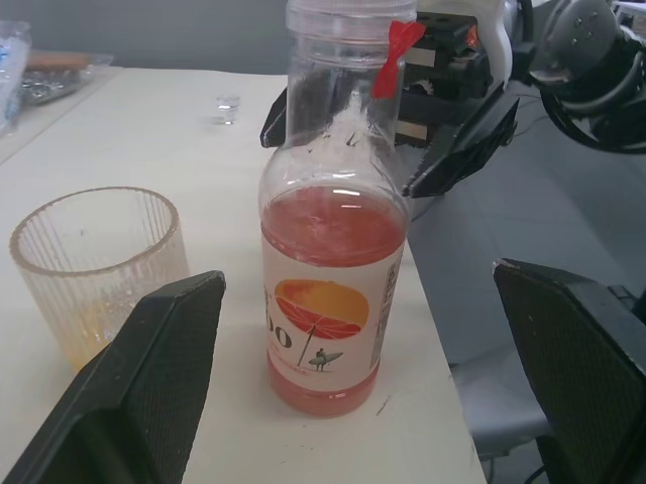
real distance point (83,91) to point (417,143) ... 54.9 cm.
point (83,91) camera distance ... 56.0 cm.
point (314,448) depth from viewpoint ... 19.5 cm.
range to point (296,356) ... 18.4 cm.
